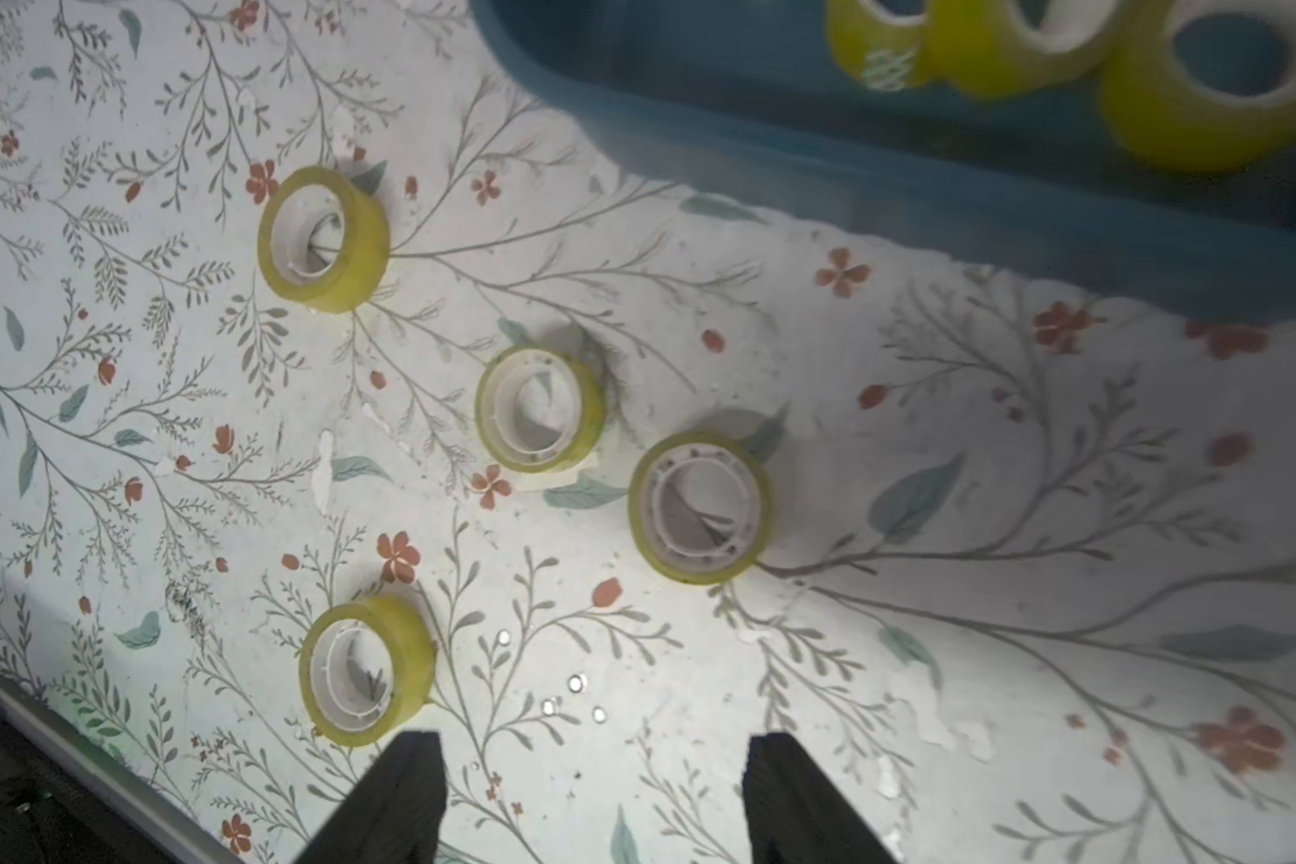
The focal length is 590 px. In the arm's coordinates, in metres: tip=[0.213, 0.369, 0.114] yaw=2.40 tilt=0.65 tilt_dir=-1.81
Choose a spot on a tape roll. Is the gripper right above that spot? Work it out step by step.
Tape roll: at (345, 239)
Spot straight below the gripper: (697, 638)
Error right in the image ~ -0.125 m
Error up in the image ~ 0.129 m
Image right, in the arm's axes = (cos(yaw), sin(yaw)) = (cos(2.40), sin(2.40)) = (-0.737, 0.675)
Image up, in the arm's axes = (-sin(yaw), cos(yaw)) = (-0.675, -0.737)
Move = error right * image right + error up * image up = -0.125 * (-0.737, 0.675) + 0.129 * (-0.675, -0.737) = (0.005, -0.179) m
Target = tip + move = (0.213, 0.369) + (0.005, -0.179) = (0.218, 0.190) m
Length of the move = sqrt(0.005**2 + (-0.179)**2) = 0.179 m
Lined up (within 0.02 m)? 0.179 >= 0.02, so no
